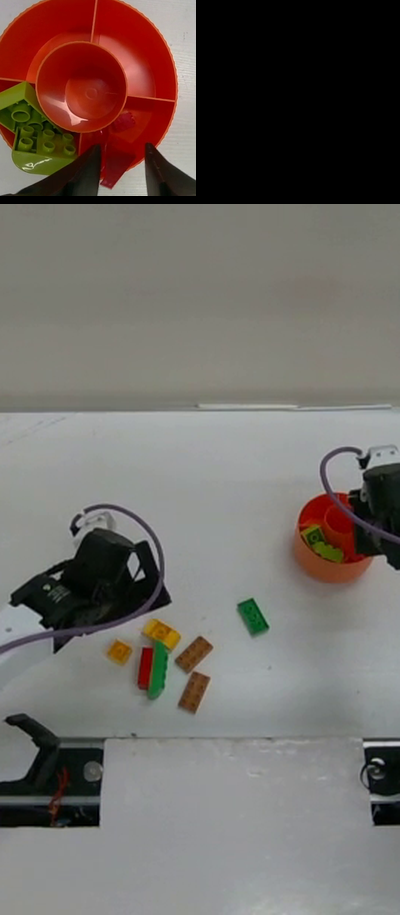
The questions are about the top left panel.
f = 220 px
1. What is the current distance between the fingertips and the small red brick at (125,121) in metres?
0.084 m
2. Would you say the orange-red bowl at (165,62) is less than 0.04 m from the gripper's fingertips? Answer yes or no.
No
